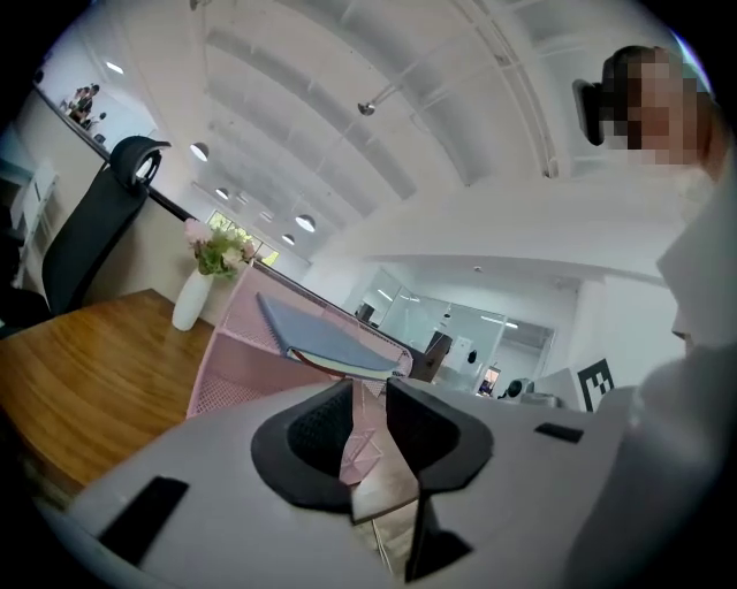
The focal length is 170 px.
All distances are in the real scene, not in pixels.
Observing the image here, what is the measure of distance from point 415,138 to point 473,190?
114.1 cm

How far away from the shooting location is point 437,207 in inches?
97.79

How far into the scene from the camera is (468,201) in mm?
2055

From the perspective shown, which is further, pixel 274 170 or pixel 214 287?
pixel 274 170

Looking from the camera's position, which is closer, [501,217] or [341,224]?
[501,217]

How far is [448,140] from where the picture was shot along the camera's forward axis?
1754 mm

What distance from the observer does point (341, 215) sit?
14.460 ft

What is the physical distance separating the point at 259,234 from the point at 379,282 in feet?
15.712

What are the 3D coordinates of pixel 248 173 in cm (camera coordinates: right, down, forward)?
(-340.6, -339.9, 369.2)

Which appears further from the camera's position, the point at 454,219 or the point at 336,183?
the point at 336,183

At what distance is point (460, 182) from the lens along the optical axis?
221.4cm

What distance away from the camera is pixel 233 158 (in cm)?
324.3

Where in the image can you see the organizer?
(230, 368)

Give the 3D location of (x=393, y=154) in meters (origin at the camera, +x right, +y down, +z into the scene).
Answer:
(0.395, -2.363, 2.463)

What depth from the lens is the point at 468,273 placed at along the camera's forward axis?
304.1cm

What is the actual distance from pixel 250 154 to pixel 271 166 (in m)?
0.663

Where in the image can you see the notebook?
(323, 339)

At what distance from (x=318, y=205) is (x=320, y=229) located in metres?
0.963

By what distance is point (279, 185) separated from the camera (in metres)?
3.966
